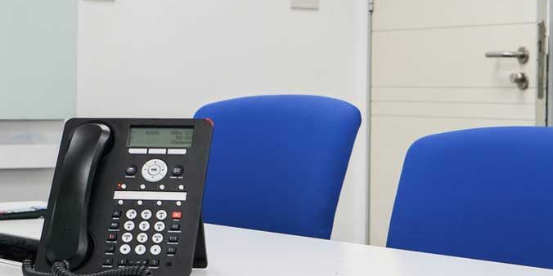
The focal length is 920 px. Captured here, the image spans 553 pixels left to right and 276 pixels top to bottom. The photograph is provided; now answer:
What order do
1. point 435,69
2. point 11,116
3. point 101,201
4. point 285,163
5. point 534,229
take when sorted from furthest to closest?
1. point 435,69
2. point 11,116
3. point 285,163
4. point 534,229
5. point 101,201

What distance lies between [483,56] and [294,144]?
1.96 m

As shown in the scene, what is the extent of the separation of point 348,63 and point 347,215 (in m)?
0.68

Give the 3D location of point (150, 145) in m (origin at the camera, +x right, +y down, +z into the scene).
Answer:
(-0.16, 0.01, 1.16)

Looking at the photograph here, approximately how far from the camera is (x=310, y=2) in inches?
155

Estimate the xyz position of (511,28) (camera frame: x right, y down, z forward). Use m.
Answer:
(0.90, -0.42, 3.54)

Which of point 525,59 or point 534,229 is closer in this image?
point 534,229

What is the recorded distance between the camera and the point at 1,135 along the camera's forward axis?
3.21 meters

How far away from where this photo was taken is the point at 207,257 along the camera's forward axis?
1212mm

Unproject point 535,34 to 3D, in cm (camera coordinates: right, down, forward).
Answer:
(97, -39, 346)

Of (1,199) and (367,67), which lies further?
(367,67)

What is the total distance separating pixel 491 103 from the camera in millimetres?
3607

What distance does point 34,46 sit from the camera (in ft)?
10.6

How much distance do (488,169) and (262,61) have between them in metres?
2.46

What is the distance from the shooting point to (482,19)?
3.65 meters

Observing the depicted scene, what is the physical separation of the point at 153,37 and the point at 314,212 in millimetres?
1940

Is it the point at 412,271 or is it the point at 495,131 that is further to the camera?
the point at 495,131

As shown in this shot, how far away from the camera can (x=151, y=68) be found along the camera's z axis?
3.57m

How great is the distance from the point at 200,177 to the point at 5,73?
2.25 m

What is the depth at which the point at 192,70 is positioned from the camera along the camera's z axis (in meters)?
3.66

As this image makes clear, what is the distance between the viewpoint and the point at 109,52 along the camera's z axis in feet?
11.4

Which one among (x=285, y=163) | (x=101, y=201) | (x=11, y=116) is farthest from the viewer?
(x=11, y=116)

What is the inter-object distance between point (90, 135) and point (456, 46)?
2801 mm
